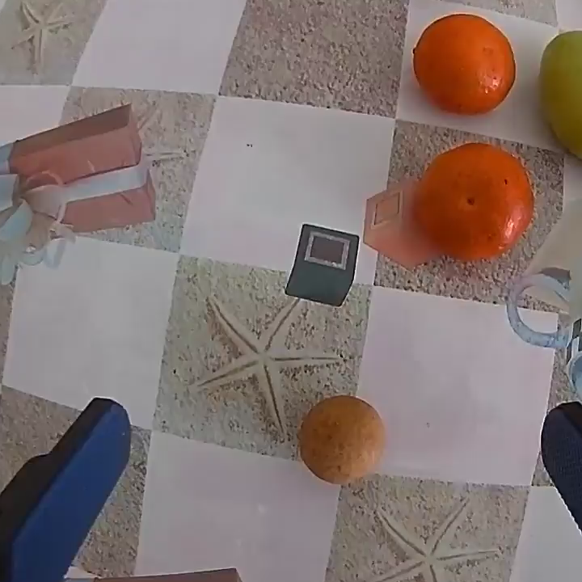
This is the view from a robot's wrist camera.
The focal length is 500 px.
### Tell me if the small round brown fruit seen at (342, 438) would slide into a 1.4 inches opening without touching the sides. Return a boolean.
True

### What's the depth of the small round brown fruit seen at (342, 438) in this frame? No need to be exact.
~13 centimetres.

